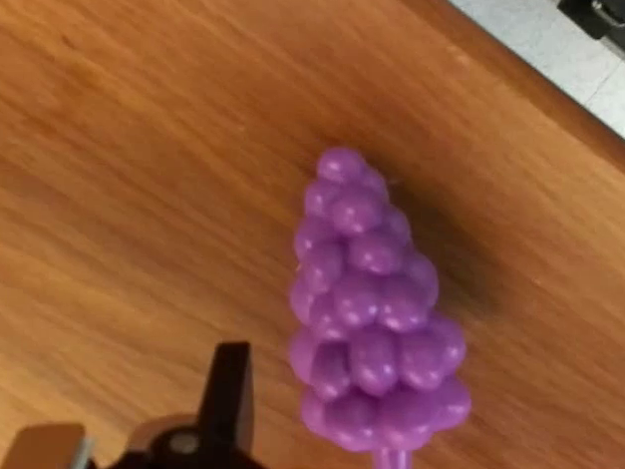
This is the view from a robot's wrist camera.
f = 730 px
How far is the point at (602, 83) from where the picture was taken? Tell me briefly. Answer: Around 914 mm.
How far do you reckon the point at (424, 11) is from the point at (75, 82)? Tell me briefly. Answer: My estimate is 88 mm.
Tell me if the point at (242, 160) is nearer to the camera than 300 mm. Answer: Yes.
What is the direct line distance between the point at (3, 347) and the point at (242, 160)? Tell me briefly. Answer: approx 89 mm
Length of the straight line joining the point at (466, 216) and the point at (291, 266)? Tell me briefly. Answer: About 49 mm, straight-line.
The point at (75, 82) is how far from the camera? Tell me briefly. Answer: 188 mm from the camera.
